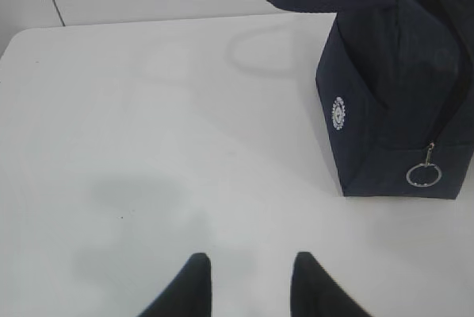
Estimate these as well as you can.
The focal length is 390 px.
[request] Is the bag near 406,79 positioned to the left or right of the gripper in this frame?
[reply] right
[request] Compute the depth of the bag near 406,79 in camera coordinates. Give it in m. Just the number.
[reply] 0.318
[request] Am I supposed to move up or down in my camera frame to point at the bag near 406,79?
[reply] up
